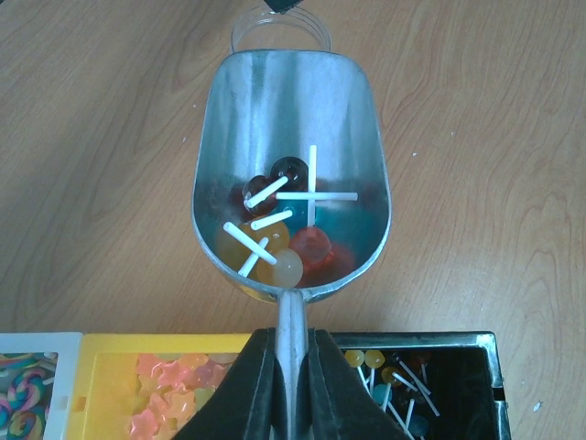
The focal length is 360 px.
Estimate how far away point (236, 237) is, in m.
0.108
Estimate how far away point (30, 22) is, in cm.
34.0
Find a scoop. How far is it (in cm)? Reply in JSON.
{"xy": [277, 103], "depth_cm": 13.7}
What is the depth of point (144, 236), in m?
0.291
